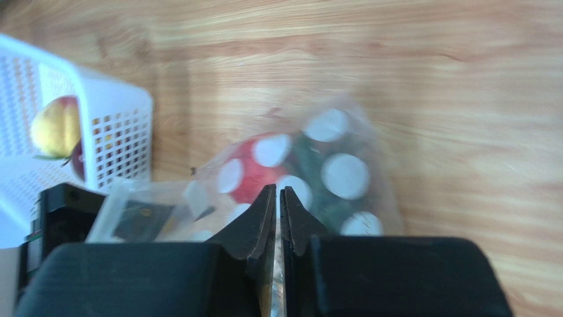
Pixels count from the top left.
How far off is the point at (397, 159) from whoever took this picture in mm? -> 234
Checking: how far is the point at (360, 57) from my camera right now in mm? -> 228
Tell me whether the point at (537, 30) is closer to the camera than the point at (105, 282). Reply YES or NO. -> NO
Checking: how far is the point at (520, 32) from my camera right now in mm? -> 178
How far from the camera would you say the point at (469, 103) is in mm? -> 200
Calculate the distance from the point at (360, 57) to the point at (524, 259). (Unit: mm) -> 195
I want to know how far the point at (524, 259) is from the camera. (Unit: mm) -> 208
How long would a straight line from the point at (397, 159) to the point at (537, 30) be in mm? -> 118
